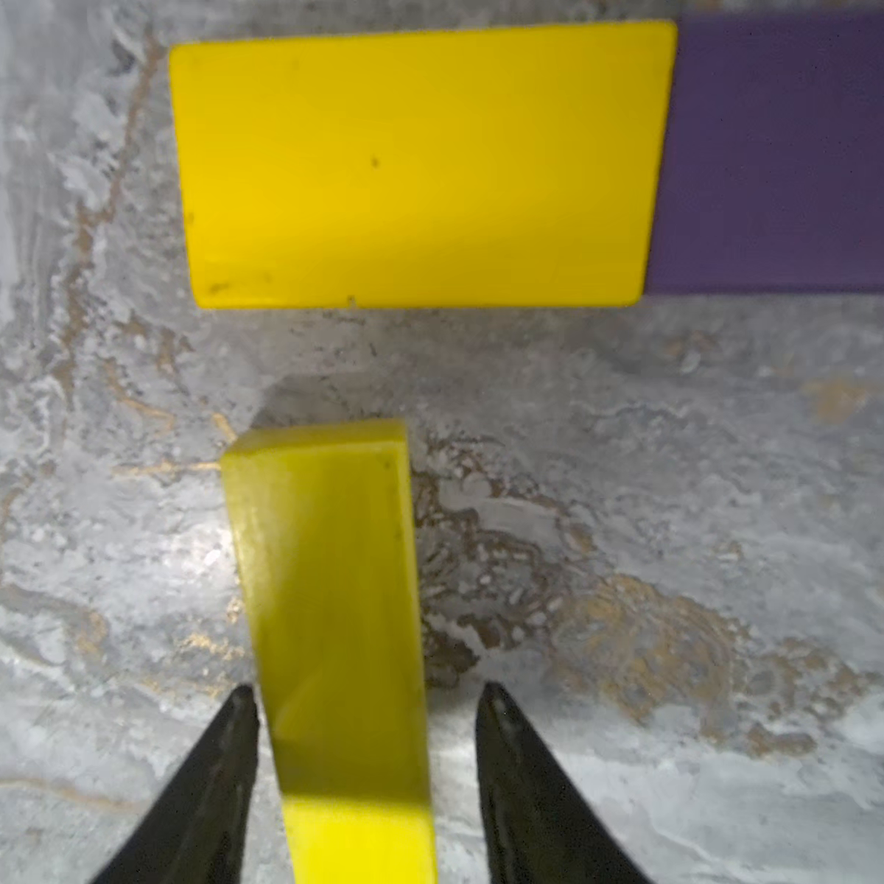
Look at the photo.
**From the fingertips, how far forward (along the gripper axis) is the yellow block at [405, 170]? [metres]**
about 0.008 m

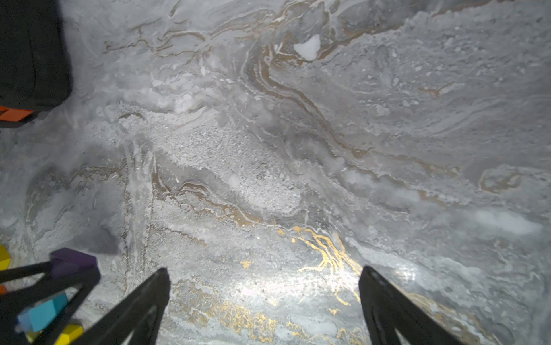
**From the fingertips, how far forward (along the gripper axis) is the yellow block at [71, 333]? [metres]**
about 0.069 m

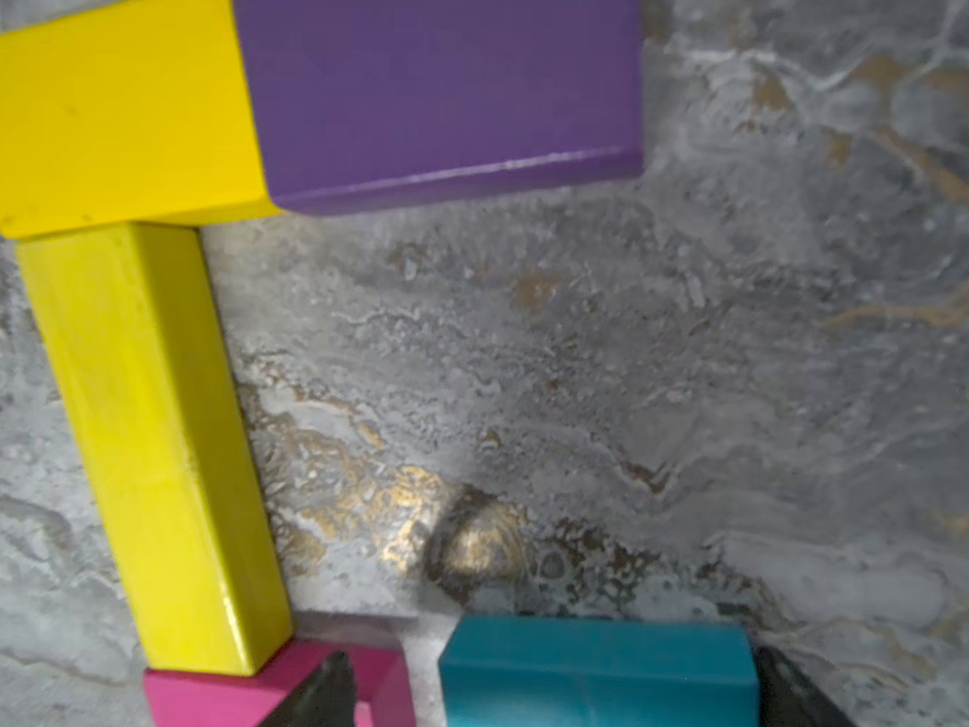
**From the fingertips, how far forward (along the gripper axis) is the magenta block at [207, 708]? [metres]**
about 0.007 m

